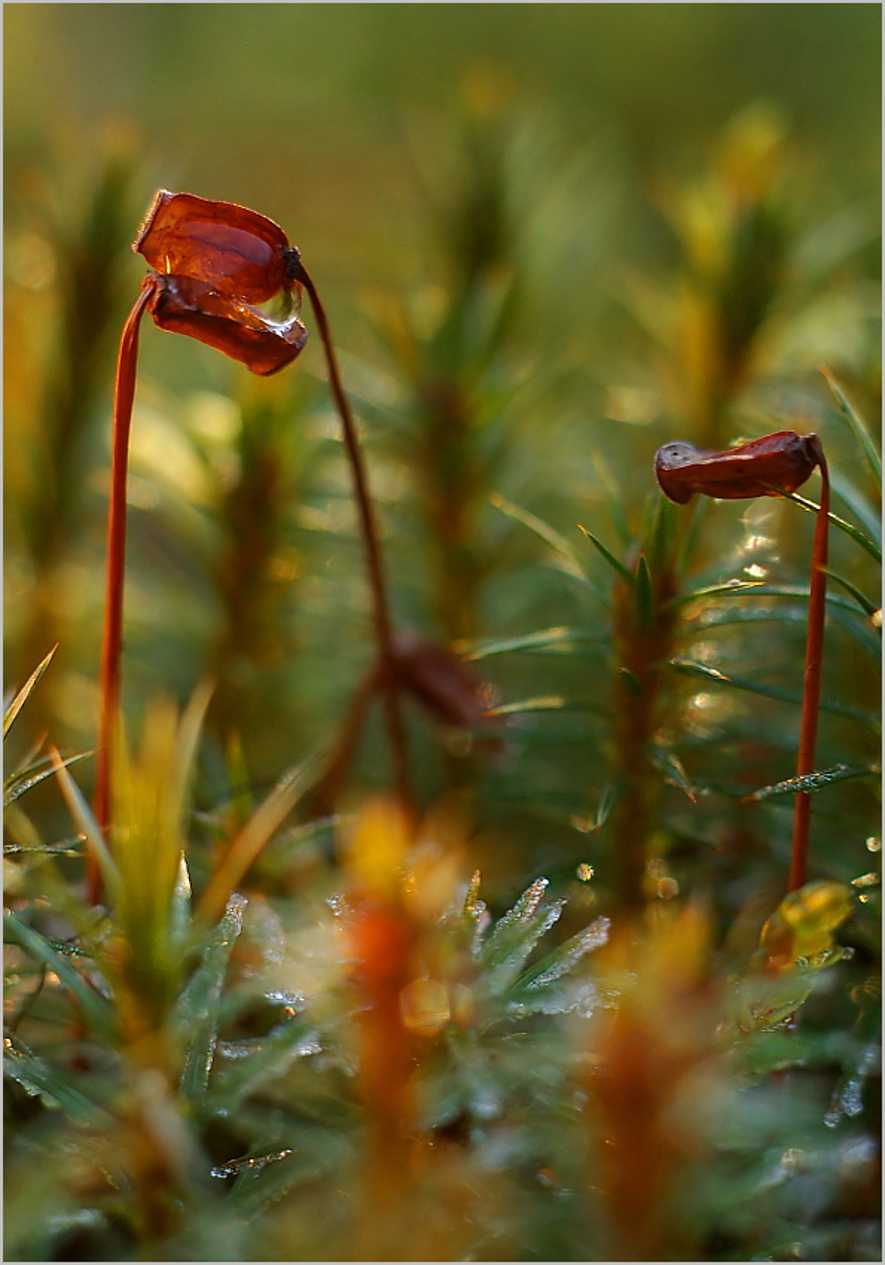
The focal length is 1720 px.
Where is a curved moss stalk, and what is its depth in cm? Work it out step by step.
Location: (115, 564)
Endpoints: (92, 899), (146, 279)
Span in the image = √((146 − 92)² + (899 − 279)²) = 622 px
Actual span ≈ 2.0 cm
Depth = focal length × actual span ÷ span in the image = 1720 × 2.0 ÷ 622 = 5.5 cm
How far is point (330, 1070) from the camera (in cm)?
5.0
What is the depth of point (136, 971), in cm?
4.6
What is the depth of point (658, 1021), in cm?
4.2
